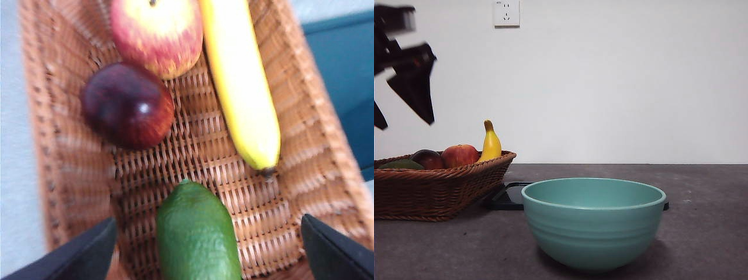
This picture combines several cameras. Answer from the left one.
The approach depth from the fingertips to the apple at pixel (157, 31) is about 11.4 cm.
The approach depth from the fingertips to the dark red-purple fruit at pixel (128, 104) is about 8.4 cm.
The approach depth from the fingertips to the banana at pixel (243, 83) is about 12.1 cm.
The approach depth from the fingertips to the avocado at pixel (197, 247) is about 3.8 cm.
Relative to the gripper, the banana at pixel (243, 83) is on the right.
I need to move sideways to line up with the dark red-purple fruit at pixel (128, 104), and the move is 5.4 cm left.
